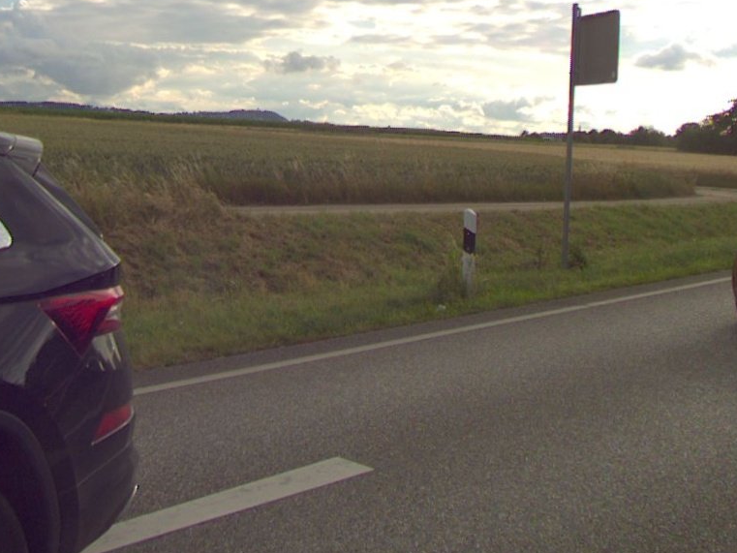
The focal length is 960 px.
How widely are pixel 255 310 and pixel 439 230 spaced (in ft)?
24.8

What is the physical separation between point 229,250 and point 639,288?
16.4 ft

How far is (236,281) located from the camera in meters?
11.3

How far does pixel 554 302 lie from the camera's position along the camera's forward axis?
10756 mm

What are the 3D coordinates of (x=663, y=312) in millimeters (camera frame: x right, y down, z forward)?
(2784, 288, 10182)

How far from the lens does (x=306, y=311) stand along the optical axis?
886 cm

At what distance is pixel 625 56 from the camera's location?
1428 cm

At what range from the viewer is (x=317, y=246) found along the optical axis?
45.7ft

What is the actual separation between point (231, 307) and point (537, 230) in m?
10.1

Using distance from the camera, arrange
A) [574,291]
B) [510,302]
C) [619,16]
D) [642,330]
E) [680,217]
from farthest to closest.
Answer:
[680,217]
[619,16]
[574,291]
[510,302]
[642,330]

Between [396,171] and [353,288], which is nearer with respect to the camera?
[353,288]

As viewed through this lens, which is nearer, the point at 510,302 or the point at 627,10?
the point at 510,302

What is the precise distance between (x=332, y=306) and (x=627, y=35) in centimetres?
695

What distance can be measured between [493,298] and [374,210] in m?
8.88

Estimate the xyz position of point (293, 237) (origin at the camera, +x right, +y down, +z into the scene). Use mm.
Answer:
(-1089, -527, 14000)

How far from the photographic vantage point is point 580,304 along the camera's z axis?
10691 mm

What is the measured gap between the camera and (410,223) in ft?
54.1

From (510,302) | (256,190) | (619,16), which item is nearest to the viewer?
(510,302)

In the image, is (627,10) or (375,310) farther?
(627,10)

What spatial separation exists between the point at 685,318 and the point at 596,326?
1.12 metres

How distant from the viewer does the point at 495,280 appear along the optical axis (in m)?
12.7

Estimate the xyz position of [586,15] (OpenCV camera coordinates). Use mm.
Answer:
(3165, -3737, 14797)

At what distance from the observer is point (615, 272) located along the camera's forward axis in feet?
43.4
